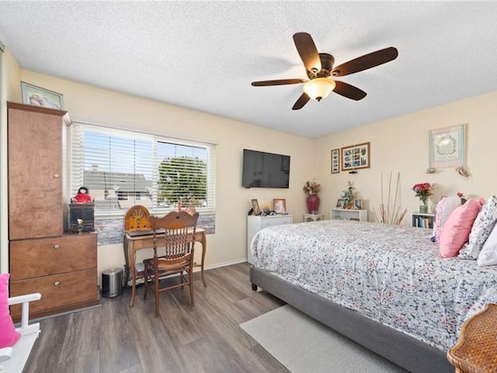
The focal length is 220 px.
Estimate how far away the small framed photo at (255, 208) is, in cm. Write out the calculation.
Opposite edges: (255, 198), (257, 215)
Actual size ≈ 31.1 cm
Apparent size = sqrt((257 - 255)^2 + (215 - 198)^2) = 17 px
Distance = focal length * actual size / apparent size = 220 * 31.1 / 17 = 402.5 cm
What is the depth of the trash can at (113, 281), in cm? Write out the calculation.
Opposite edges: (112, 268), (112, 297)
Actual size ≈ 33.5 cm
Apparent size = 297 - 268 = 29 px
Distance = focal length * actual size / apparent size = 220 * 33.5 / 29 = 254.1 cm
